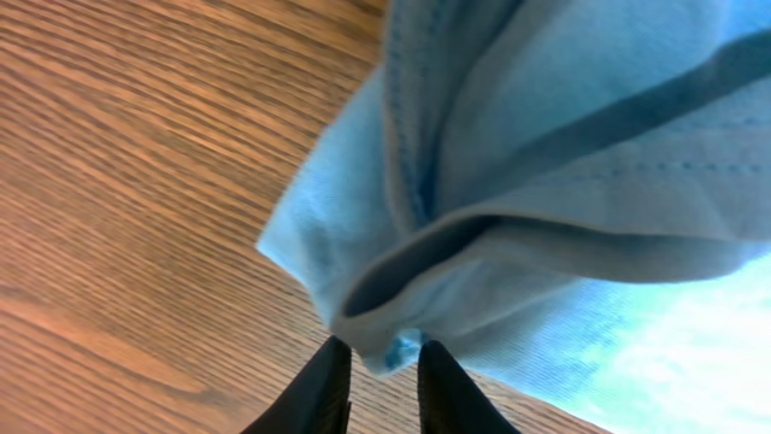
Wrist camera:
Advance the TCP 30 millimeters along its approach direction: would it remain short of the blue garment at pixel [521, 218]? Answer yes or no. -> no
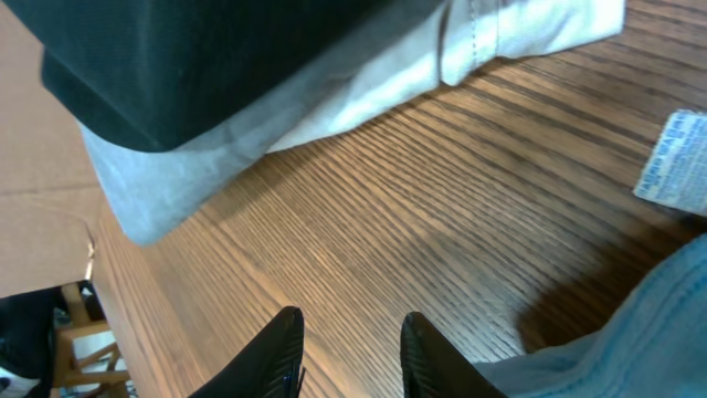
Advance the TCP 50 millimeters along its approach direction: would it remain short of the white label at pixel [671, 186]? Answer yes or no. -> no
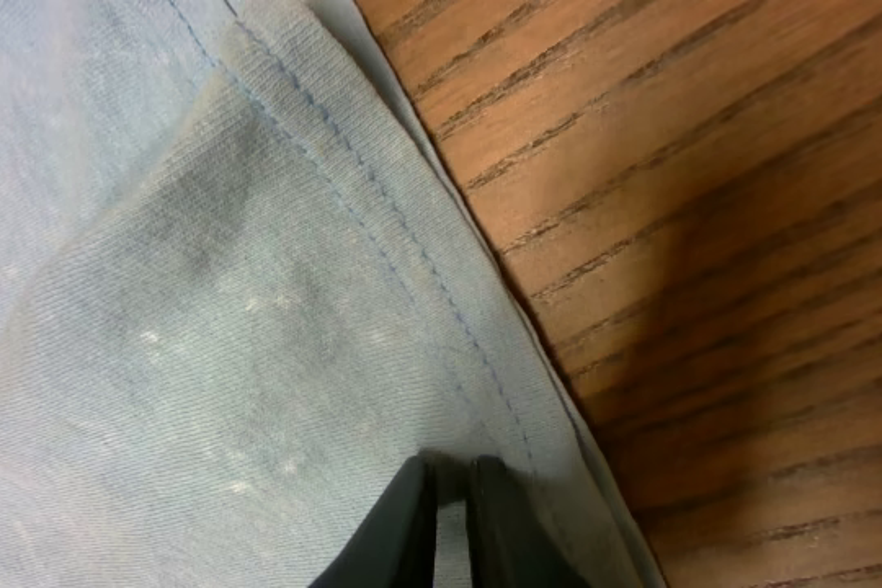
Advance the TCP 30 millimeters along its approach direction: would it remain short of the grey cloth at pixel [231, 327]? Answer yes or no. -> no
